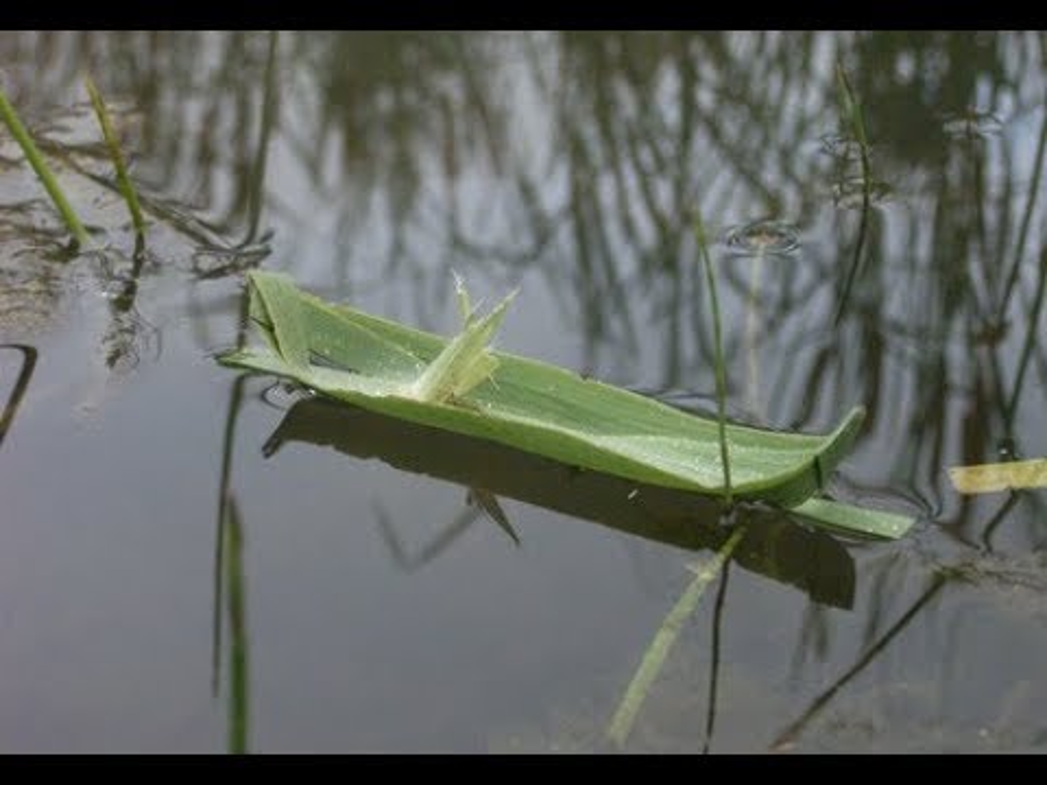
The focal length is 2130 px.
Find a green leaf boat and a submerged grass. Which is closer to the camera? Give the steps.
Green leaf boat: pixel (539, 408), depth ≈ 61.5 cm
Submerged grass: pixel (666, 639), depth ≈ 54.1 cm
Comparison: 54.1 < 61.5
Closer to the camera: submerged grass
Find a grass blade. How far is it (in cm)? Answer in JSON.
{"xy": [718, 358], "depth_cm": 54.3}
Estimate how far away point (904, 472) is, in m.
0.596
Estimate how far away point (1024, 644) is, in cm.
53.4
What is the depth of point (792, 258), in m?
0.722
